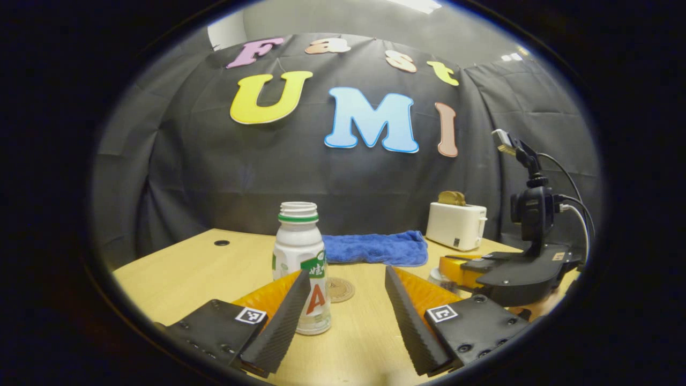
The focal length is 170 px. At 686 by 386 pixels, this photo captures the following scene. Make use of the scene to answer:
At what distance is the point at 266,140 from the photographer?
1.952 ft

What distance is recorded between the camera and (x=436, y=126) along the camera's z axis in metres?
0.661

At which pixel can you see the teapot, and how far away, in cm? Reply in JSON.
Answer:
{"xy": [437, 276], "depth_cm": 22.3}

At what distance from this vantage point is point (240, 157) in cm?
58.7

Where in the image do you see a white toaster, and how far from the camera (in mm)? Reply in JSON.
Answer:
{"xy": [455, 225], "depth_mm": 495}

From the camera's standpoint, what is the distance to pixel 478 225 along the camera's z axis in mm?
434

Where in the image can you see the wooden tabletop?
(177, 268)

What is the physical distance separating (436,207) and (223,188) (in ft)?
2.904

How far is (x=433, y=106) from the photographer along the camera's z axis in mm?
654

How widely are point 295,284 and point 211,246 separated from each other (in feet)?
1.784

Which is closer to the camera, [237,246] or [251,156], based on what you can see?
[237,246]

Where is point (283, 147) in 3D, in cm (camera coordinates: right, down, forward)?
(-23.0, -21.1, 60.5)

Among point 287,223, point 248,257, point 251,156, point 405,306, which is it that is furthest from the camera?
point 251,156

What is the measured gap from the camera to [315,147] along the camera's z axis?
0.617 metres

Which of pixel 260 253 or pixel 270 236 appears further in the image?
pixel 270 236

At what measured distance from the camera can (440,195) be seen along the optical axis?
2.032 ft

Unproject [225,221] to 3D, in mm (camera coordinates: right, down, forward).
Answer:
(-509, 131, 606)

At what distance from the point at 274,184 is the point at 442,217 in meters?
0.661

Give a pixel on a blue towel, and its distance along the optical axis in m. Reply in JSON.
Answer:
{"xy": [375, 248], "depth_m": 0.488}

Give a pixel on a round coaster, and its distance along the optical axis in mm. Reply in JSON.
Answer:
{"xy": [340, 289], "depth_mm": 301}

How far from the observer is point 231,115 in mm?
555

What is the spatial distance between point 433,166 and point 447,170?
0.088 meters
